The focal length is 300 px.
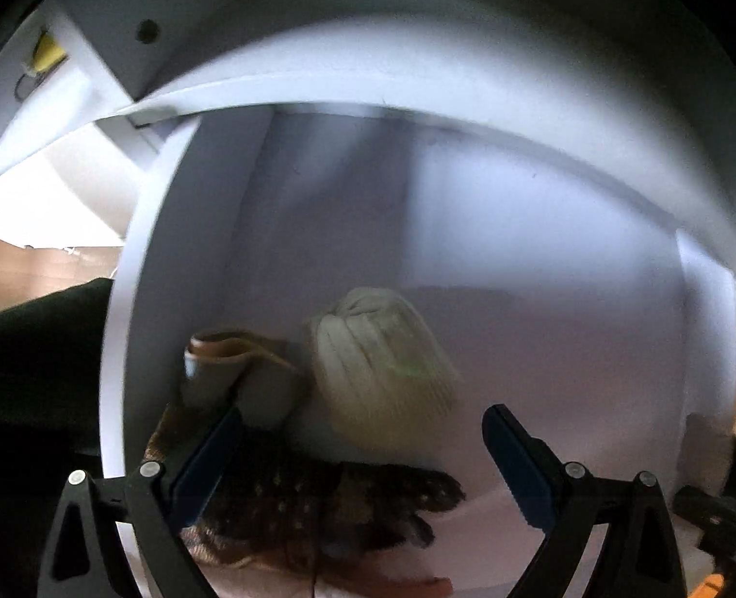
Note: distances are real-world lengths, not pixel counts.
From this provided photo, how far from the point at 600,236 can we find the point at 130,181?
0.331m

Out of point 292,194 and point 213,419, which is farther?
point 292,194

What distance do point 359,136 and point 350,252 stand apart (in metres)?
0.086

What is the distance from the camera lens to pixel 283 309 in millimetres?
161

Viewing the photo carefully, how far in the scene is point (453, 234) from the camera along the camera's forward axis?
17.4cm

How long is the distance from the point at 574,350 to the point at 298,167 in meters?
0.222

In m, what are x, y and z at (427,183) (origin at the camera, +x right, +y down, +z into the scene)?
(0.038, -0.074, 0.179)

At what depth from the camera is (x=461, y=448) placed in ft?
0.504

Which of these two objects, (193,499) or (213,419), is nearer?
(193,499)

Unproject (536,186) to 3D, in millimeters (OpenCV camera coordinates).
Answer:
(123, -84, 183)

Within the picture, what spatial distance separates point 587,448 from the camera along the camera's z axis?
15.6cm

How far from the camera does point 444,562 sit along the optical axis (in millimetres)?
140

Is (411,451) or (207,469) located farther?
(411,451)

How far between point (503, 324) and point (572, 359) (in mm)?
62

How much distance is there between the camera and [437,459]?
0.497 ft

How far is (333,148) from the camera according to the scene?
18.1 cm

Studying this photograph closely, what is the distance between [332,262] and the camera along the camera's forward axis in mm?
168
